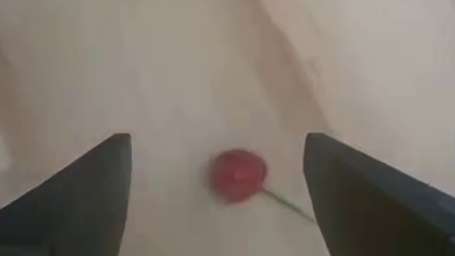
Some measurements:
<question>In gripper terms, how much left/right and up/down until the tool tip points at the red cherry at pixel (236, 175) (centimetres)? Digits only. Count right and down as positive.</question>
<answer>(1.1, 4.8)</answer>
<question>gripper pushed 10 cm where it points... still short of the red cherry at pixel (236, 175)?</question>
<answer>No</answer>
